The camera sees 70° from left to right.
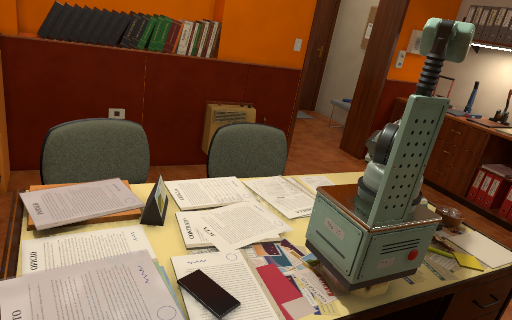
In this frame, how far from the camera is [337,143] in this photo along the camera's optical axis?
16.056ft

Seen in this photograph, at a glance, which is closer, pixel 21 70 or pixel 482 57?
pixel 21 70

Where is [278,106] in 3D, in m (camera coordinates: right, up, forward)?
(0.221, 0.524, 3.577)

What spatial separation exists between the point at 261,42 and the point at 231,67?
0.355m

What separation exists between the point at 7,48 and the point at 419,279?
274.2 cm

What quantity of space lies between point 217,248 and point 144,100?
87.34 inches

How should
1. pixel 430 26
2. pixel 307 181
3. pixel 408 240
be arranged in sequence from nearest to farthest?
pixel 430 26
pixel 408 240
pixel 307 181

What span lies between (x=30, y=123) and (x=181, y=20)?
138.2 cm

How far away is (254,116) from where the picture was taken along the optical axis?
10.958ft

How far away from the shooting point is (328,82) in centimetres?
619.0

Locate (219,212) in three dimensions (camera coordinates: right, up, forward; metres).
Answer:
(-0.121, -0.174, 1.209)

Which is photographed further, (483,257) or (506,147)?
(506,147)

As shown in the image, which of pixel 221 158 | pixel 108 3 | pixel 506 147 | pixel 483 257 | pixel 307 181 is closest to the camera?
pixel 483 257

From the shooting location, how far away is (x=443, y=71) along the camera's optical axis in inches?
171.71

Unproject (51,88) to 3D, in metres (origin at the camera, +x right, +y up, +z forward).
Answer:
(-1.472, 0.515, 2.628)

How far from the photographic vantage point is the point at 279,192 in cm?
142.7

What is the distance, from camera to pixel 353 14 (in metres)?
5.637

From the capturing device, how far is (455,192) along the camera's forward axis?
3.654 m

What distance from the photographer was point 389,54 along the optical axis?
3966 mm

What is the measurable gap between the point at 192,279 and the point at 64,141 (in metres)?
0.978

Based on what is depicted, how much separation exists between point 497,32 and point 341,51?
2.590m

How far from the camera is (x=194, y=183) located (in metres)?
1.372

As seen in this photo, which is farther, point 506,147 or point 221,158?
point 506,147
